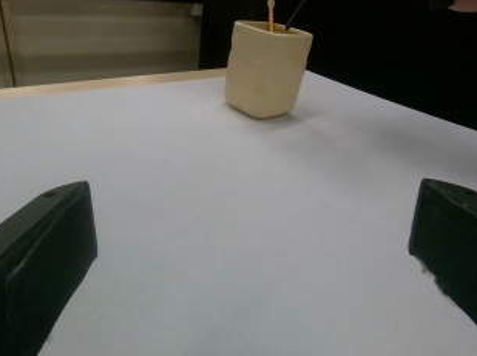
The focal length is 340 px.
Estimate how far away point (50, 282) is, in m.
0.069
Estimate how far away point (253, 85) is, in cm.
41.6
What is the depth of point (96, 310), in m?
0.179
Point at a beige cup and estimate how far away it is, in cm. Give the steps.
Location: (267, 57)
Edge pixels: (254, 117), (273, 33)
Apparent span = √((273 − 254)² + (117 − 33)²) = 86 px
Actual span ≈ 10.4 cm
Distance = focal length × actual span / apparent span = 340 × 10.4 / 86 = 41.1 cm
